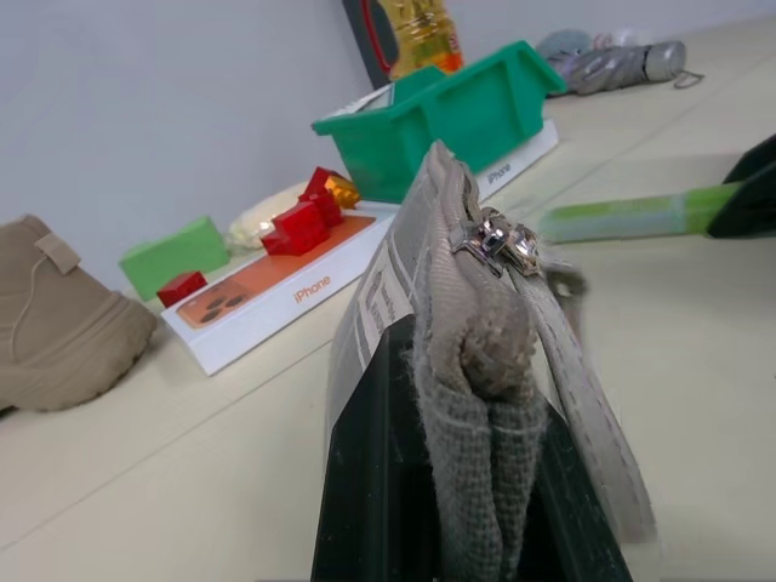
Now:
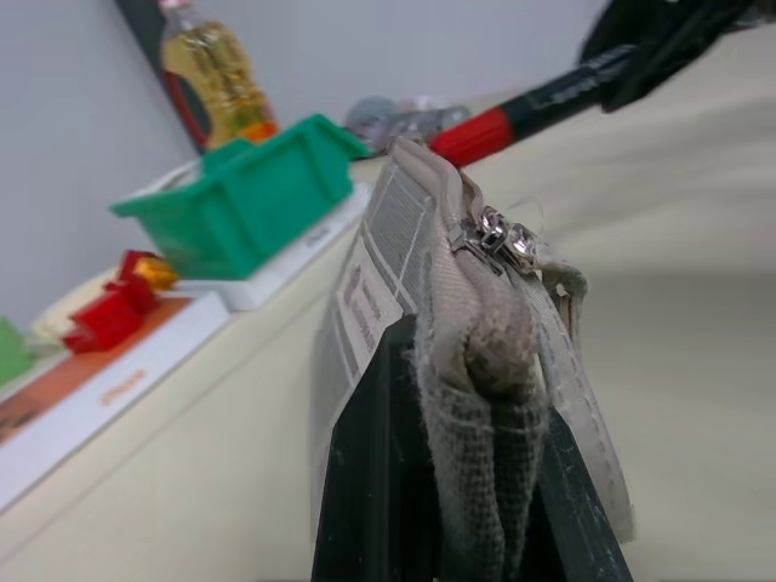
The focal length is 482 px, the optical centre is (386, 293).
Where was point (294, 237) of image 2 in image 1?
[478, 169]
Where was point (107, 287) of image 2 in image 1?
[301, 198]
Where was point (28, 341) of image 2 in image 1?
[227, 240]
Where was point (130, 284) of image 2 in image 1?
[321, 198]
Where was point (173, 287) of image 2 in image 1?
[355, 207]
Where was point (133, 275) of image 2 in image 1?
[325, 190]
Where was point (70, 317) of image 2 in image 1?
[271, 219]
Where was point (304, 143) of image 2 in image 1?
[505, 72]
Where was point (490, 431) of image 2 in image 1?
on the gripper
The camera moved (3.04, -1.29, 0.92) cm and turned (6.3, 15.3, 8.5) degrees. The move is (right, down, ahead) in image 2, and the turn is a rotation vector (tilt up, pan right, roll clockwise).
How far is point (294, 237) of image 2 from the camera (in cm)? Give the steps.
In image 1: (478, 169)
Lens distortion: small
Corrected for the turn = (478, 169) rotated by (-6.3, -15.3, -8.5) degrees = (333, 223)
Shift in x = 333 - 294 = 39 px
Pixels from centre = 333 - 386 = -53 px
Depth = (focal length · move right - pixels from centre · move ahead) / shift = (482 · 3.04 - (-53) · 0.92) / 39 = (1465.28 - (-48.76)) / 39 = 1514.04 / 39 = 38.8 cm
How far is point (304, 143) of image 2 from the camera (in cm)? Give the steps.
In image 1: (505, 72)
Lens distortion: small
Corrected for the turn = (505, 72) rotated by (-6.3, -15.3, -8.5) degrees = (344, 132)
Shift in x = 344 - 304 = 40 px
Pixels from centre = 344 - 386 = -42 px
Depth = (focal length · move right - pixels from centre · move ahead) / shift = (482 · 3.04 - (-42) · 0.92) / 40 = (1465.28 - (-38.64)) / 40 = 1503.92 / 40 = 37.6 cm
